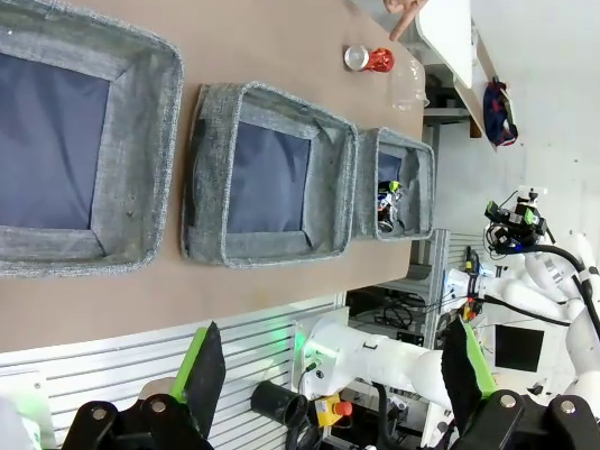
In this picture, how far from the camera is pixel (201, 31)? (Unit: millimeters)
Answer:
Approx. 481 millimeters.
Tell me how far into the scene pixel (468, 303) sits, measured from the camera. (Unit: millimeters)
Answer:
Approx. 2191 millimeters.
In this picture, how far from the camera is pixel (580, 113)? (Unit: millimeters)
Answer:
Approx. 2735 millimeters.
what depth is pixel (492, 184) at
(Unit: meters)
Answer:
Approx. 3.307 meters.
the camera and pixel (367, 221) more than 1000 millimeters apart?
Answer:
No.
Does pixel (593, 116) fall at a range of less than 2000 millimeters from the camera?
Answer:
No.
